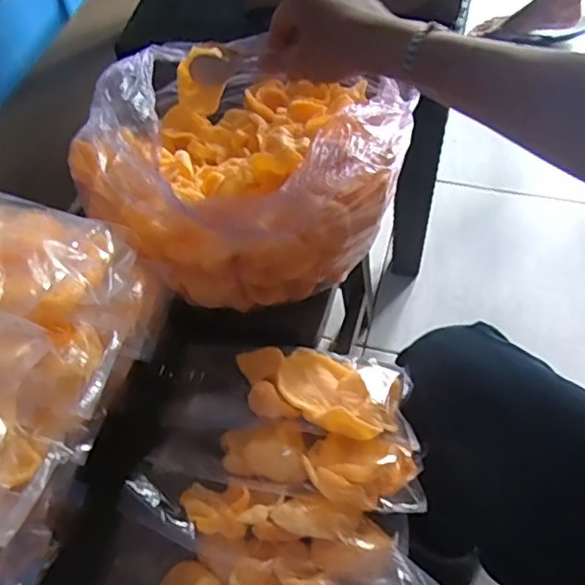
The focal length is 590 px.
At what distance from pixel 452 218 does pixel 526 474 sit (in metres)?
0.673

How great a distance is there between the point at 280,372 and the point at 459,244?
0.687m

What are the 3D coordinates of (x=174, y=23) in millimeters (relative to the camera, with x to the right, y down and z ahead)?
(-171, -390, 861)

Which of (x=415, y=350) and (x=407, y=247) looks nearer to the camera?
(x=415, y=350)

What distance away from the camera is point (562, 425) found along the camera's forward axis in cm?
47.1

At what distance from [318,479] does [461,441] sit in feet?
0.474

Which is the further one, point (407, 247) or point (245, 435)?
point (407, 247)

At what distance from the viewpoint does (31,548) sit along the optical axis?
40.4 cm

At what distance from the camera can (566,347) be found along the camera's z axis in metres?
1.023

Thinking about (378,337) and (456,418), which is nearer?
(456,418)

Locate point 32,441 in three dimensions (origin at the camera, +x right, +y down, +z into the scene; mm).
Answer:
(-159, 92, 364)

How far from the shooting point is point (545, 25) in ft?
4.469

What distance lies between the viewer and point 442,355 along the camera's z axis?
498 mm

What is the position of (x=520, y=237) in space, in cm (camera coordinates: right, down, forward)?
(39.8, -9.5, 103.6)

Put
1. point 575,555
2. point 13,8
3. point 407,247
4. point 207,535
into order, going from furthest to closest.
point 13,8 > point 407,247 > point 575,555 > point 207,535

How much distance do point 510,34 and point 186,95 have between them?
3.755 feet

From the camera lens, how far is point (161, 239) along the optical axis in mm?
475

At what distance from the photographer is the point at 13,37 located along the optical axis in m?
1.130

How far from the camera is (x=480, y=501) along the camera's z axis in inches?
18.99

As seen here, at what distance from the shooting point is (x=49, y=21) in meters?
1.199

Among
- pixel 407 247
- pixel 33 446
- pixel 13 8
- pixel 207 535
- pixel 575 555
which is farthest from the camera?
pixel 13 8

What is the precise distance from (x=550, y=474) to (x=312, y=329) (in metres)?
0.228

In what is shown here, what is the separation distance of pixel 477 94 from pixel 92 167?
0.315 metres
